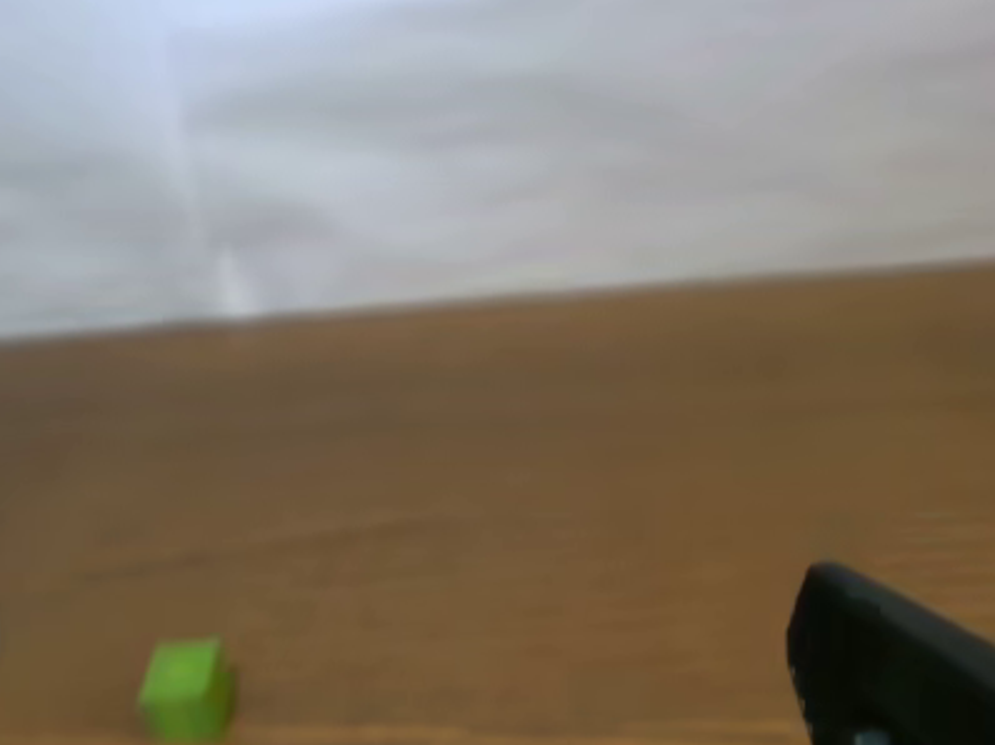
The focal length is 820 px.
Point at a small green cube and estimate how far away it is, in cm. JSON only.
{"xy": [186, 691], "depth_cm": 32.0}
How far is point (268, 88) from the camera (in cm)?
58.3
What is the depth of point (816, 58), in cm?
54.5
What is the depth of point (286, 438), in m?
0.530
